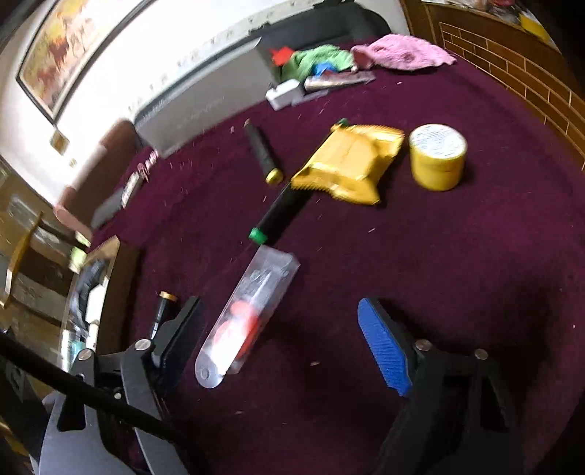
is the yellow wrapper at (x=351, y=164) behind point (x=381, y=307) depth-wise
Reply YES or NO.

YES

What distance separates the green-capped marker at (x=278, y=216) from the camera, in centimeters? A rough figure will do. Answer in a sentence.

In this image, the depth of the green-capped marker at (x=278, y=216) is roughly 17 centimeters.

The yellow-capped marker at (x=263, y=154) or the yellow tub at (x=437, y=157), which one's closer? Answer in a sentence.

In the depth comparison of the yellow tub at (x=437, y=157) and the yellow-capped marker at (x=263, y=154), the closer one is the yellow tub.

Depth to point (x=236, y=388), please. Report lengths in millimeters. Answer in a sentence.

The camera sees point (x=236, y=388) at a depth of 123 millimeters.

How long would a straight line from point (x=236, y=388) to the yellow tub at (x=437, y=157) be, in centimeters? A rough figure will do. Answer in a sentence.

The 3D distance between point (x=236, y=388) and the yellow tub at (x=437, y=157) comes to 19 centimeters.

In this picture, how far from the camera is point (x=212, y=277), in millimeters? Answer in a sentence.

The estimated depth of point (x=212, y=277) from the camera is 181 millimeters.

